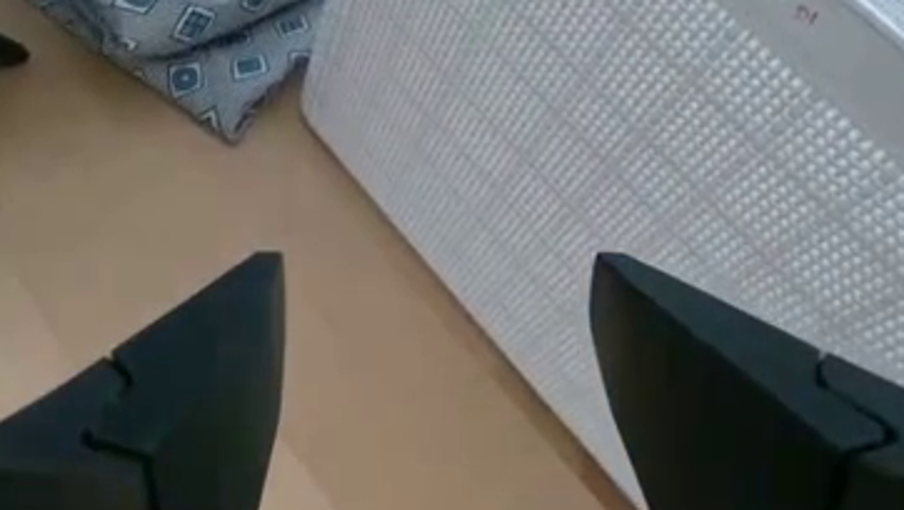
Q: Robot self-check: advance 30 centimetres in gripper direction; still short of the white perforated bin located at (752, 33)?
A: No.
Q: How big a vertical shift, in the end effector's frame, aims the gripper at the white perforated bin?
A: 1.0 centimetres up.
Q: My fingers vs the white perforated bin: how far apart, left to right?
A: 9.0 centimetres right.
